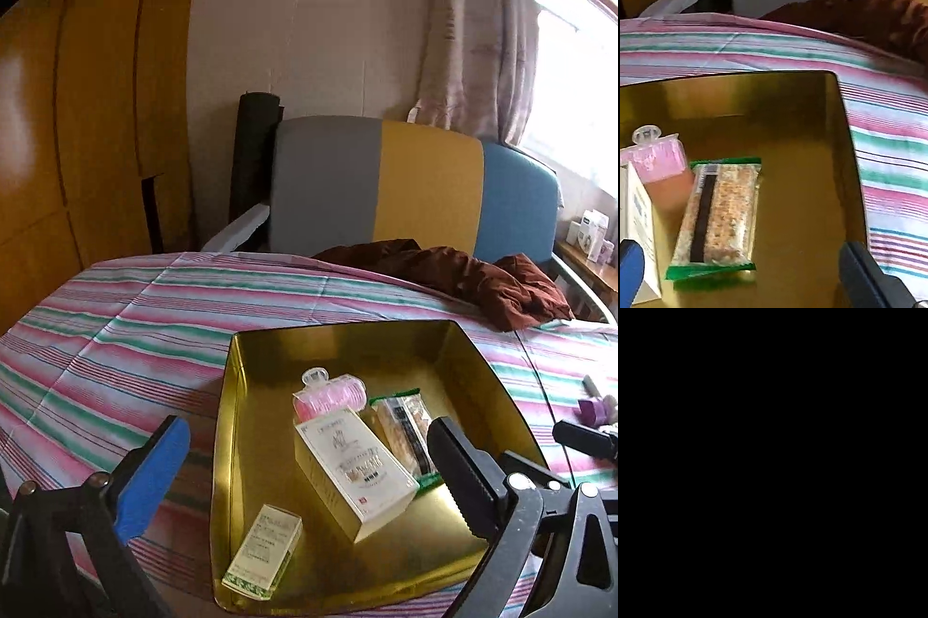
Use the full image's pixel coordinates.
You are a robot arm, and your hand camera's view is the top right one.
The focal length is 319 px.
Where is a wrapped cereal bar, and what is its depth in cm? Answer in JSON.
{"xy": [720, 219], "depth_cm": 22.4}
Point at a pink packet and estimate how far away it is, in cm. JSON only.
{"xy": [658, 162], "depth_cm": 27.0}
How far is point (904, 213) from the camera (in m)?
0.227
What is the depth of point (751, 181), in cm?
25.4
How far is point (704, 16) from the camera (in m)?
0.543
